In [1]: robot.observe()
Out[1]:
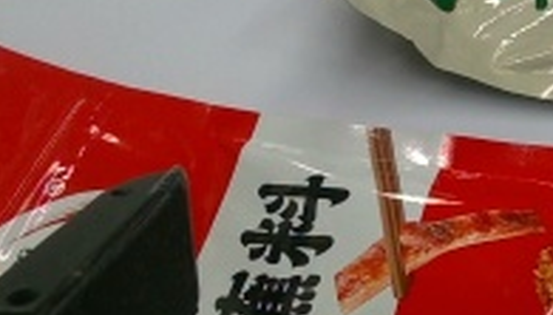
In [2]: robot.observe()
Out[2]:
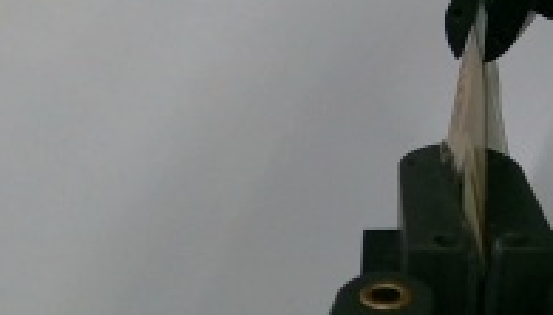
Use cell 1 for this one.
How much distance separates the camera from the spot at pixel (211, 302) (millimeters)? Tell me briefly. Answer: Somewhere near 156 mm.
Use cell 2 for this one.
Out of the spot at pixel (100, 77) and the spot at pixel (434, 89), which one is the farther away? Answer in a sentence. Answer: The spot at pixel (100, 77) is deeper.
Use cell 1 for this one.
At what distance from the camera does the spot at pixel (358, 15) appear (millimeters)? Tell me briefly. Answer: 220 mm from the camera.
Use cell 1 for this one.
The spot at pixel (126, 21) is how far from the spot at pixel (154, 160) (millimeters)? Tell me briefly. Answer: Best guess: 75 mm.
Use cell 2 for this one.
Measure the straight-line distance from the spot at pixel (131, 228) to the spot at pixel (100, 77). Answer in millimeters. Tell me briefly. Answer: Around 106 mm.
